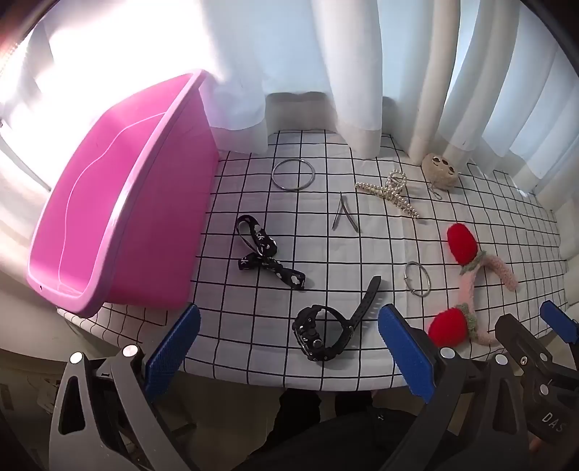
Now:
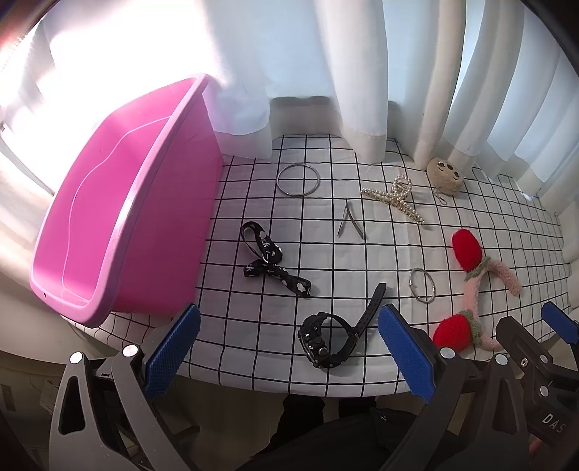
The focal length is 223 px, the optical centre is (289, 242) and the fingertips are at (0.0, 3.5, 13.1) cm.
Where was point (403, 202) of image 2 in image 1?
[398, 196]
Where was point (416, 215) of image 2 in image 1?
[411, 209]
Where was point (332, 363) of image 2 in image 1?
[326, 356]
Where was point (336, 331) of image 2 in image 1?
[331, 323]
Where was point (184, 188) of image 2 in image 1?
[178, 181]
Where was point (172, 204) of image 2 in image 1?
[166, 195]
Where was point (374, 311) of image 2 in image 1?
[369, 304]
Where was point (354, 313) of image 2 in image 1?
[349, 306]
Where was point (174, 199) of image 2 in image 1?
[169, 191]
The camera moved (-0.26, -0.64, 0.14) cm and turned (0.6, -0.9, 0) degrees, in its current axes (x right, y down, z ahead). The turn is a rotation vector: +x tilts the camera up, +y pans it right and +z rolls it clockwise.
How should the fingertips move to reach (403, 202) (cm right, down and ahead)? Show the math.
In image 1: (398, 196)
Lens distortion: too large to triangulate
Estimated depth ~ 30.3 cm
Right of the camera ~ 17.4 cm
Down from the camera ~ -6.1 cm
From the fingertips = (right, down, depth) - fingertips = (17.4, -6.1, 30.3) - (0.0, 3.5, 13.1) = (17.4, -9.6, 17.2) cm
Would the fingertips close on that exact spot? no
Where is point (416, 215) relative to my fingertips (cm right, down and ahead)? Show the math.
In image 1: (411, 209)
Lens distortion: too large to triangulate
Estimated depth ~ 29.9 cm
Right of the camera ~ 19.4 cm
Down from the camera ~ -4.1 cm
From the fingertips = (right, down, depth) - fingertips = (19.4, -4.1, 29.9) - (0.0, 3.5, 13.1) = (19.4, -7.6, 16.8) cm
Would the fingertips close on that exact spot? no
